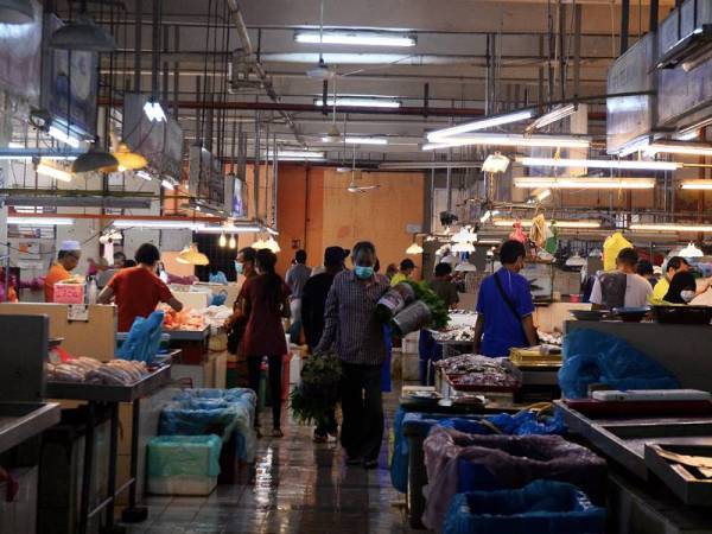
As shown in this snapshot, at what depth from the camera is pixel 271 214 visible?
27.9 meters

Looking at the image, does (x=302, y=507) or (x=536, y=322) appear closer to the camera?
(x=302, y=507)

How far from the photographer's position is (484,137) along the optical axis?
26.5 ft

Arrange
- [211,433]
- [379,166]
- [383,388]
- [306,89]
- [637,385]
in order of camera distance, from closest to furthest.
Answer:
1. [637,385]
2. [211,433]
3. [383,388]
4. [306,89]
5. [379,166]

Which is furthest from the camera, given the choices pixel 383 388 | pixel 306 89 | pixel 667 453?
pixel 306 89

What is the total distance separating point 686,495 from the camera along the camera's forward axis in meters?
2.90

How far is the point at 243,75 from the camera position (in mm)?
13836

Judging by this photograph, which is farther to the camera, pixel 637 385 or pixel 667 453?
pixel 637 385

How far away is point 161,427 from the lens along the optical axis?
306 inches

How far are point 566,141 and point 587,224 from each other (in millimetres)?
8682

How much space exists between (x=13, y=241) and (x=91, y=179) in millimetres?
2288

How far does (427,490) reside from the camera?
4.28 m

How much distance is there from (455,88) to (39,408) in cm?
1497

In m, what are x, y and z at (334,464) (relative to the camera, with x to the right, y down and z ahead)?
(-0.20, 1.77, 8.77)

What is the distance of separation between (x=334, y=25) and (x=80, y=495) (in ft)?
28.8

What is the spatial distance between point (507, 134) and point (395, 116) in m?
13.1

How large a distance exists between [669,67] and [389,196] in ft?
77.9

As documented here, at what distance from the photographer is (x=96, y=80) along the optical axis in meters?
8.34

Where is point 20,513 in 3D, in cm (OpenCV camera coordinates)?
(-154, 113, 450)

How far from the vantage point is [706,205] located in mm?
21078

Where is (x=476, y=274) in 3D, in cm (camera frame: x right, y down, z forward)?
(303, 19, 2466)

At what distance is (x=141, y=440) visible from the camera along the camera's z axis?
717 centimetres
